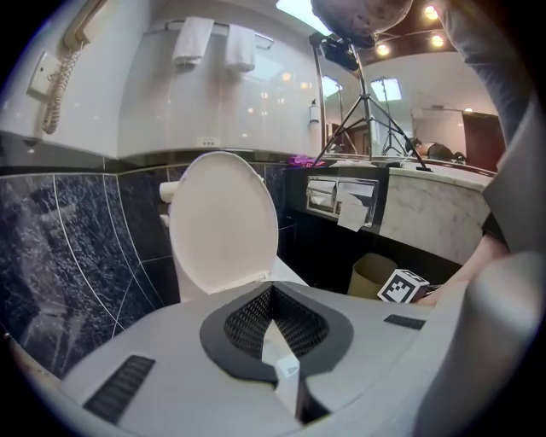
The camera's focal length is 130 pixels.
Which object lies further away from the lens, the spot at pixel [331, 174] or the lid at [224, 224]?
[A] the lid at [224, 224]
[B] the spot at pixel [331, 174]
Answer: B
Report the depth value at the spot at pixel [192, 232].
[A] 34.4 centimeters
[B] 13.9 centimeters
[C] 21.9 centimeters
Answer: A
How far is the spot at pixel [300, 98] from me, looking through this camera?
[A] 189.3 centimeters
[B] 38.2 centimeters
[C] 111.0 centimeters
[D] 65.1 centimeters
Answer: D
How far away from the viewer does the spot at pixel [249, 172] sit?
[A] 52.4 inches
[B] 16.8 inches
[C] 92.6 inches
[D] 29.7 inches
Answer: B
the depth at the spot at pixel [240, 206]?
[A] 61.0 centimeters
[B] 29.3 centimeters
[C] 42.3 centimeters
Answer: C
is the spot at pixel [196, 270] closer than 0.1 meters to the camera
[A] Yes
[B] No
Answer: B
